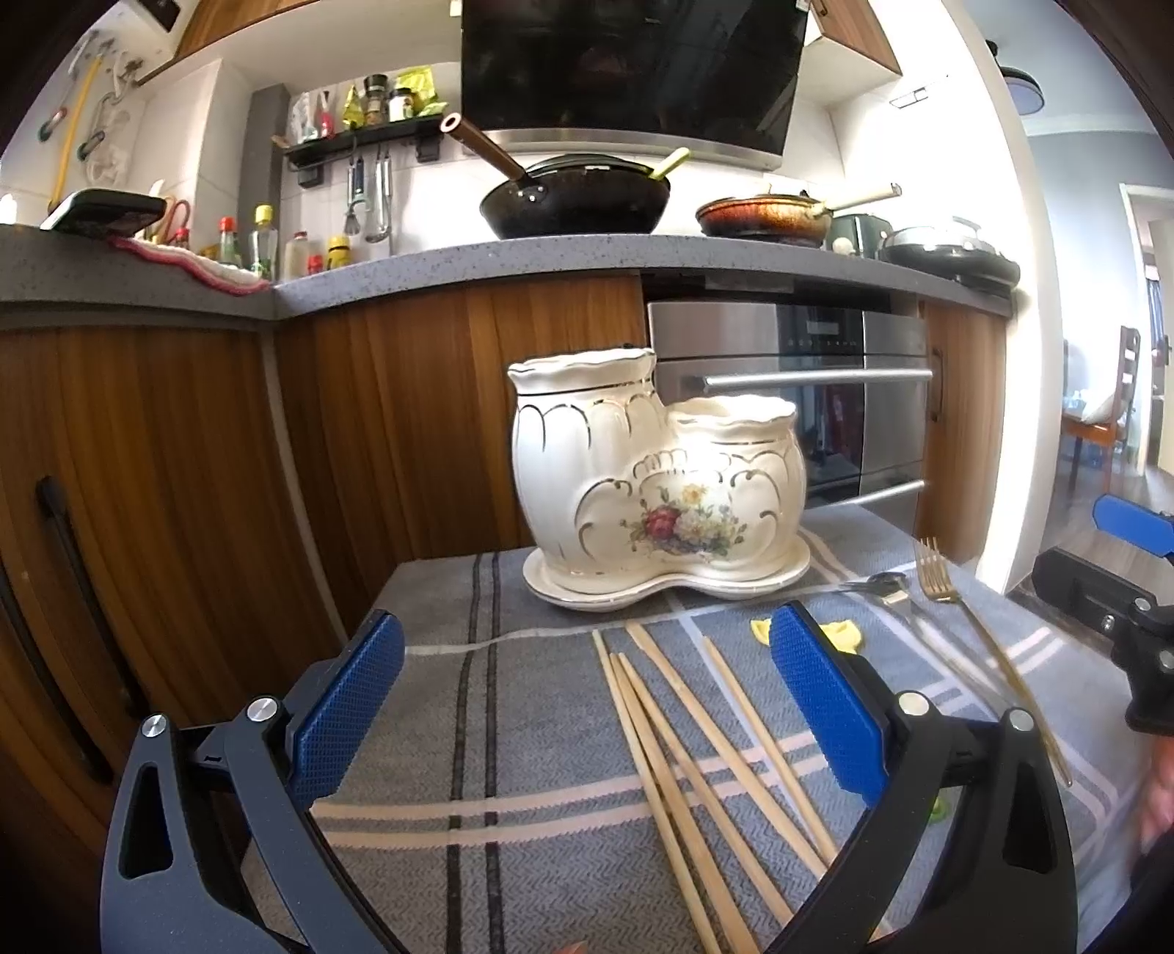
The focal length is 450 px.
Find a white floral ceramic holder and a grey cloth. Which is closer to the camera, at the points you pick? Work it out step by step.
White floral ceramic holder: at (633, 492), depth ≈ 23.2 cm
Grey cloth: at (491, 820), depth ≈ 13.5 cm
Comparison: 13.5 < 23.2
Closer to the camera: grey cloth
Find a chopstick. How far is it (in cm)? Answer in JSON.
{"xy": [679, 866], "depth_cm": 11.0}
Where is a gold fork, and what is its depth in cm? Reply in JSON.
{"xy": [931, 564], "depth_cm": 26.0}
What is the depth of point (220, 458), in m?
0.321
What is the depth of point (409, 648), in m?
0.245
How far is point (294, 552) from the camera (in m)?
0.464
